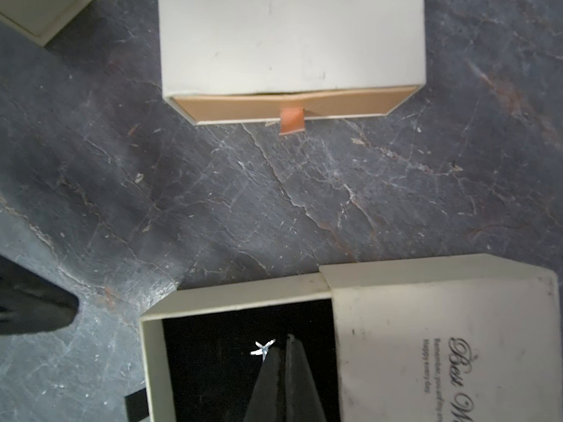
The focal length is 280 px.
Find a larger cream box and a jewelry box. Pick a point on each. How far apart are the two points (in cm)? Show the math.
Larger cream box: pixel (289, 35), depth ≈ 9.7 cm
Jewelry box: pixel (449, 359), depth ≈ 9.8 cm
Offset in the image plane ≈ 12.0 cm
Depth offset = 9.8 − 9.7 = 0.1 cm
Distance = √(offset in the image plane² + depth offset²) = √(12.0² + 0.1²) = 12.0 cm
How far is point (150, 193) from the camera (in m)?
0.134
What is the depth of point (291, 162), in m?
0.133
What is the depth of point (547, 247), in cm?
13.3
